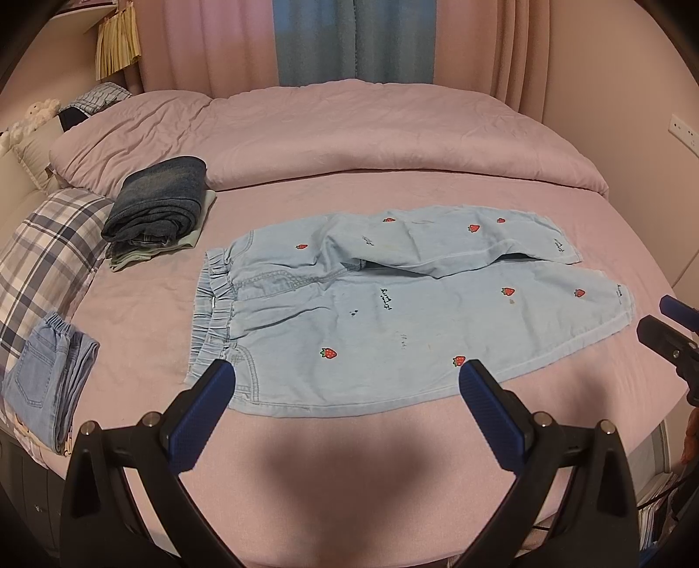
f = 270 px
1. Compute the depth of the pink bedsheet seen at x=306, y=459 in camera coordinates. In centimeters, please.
Looks like 21.4cm.
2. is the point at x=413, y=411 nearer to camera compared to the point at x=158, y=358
Yes
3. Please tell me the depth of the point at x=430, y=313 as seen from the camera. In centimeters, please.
The camera is 31.4cm from the point at x=430, y=313.
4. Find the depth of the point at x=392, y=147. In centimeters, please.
I'd estimate 52.3cm.
